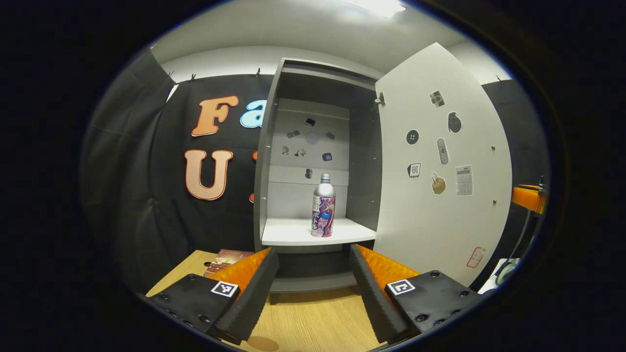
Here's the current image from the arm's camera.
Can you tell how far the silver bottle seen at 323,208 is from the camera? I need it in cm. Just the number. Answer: 42.7
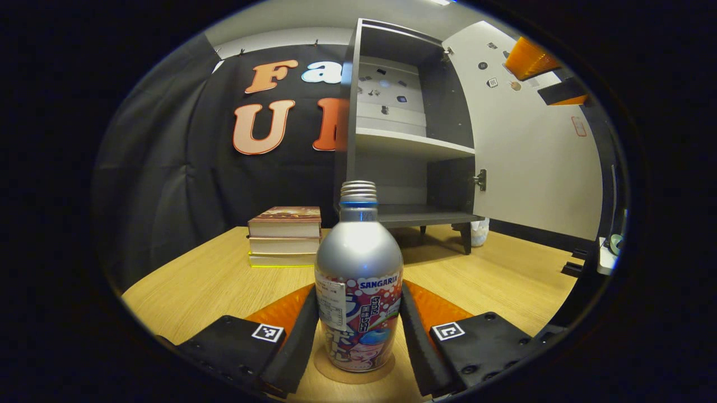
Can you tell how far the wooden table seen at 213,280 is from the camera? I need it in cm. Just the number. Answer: 26.2
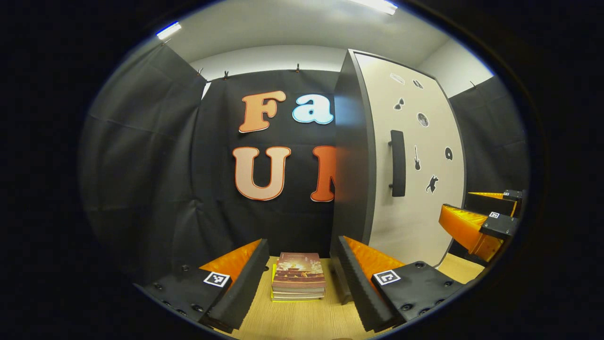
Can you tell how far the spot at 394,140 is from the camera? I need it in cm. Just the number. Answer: 25.2
